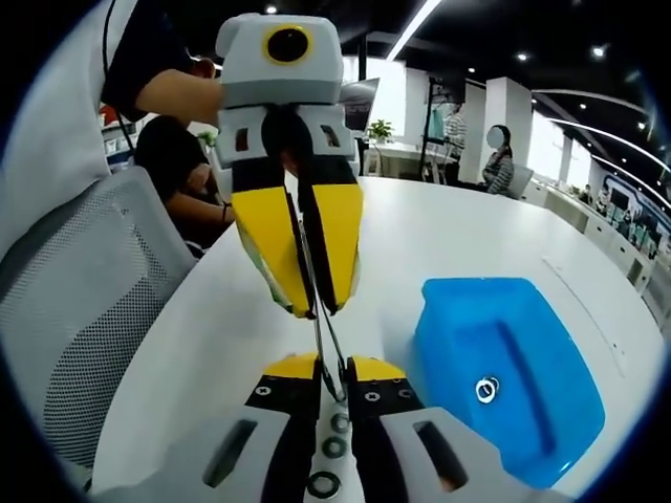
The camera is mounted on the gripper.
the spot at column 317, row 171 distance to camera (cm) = 9
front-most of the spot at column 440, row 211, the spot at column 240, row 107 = spot at column 240, row 107
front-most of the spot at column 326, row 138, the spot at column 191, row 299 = spot at column 326, row 138
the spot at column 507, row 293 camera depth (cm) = 16
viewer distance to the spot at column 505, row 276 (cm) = 24
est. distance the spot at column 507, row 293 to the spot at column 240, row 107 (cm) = 26
